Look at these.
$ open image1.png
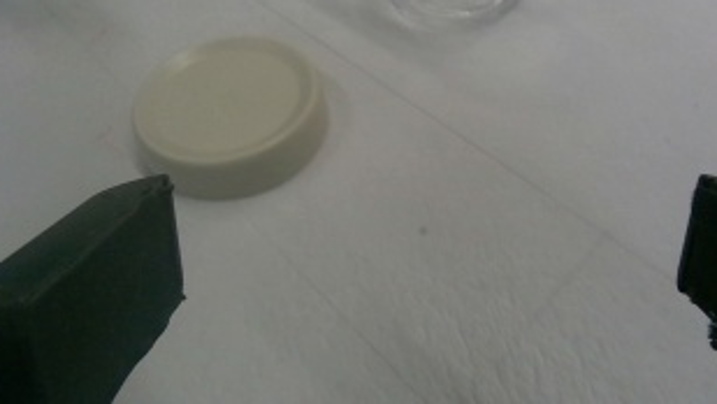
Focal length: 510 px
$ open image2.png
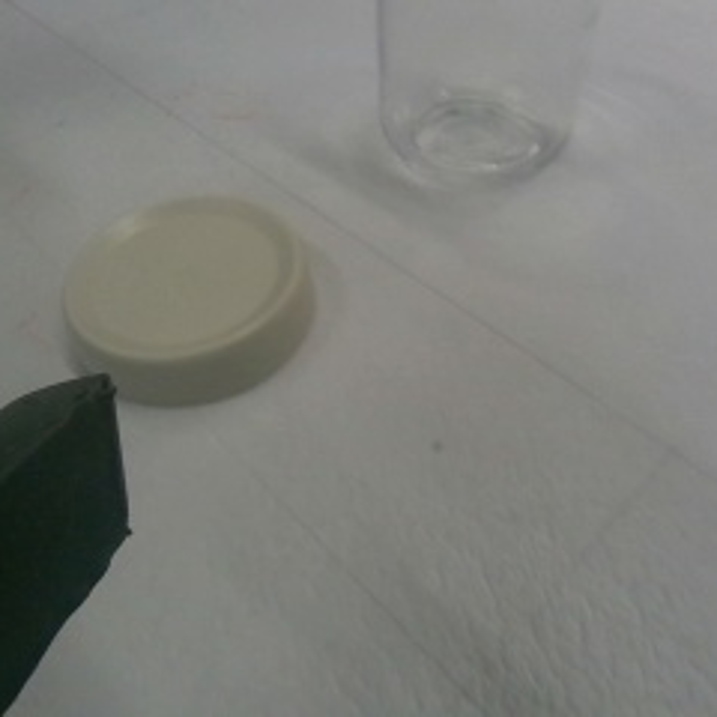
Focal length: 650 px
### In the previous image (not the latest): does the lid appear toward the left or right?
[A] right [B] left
B

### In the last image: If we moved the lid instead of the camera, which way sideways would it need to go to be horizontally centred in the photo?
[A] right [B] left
A

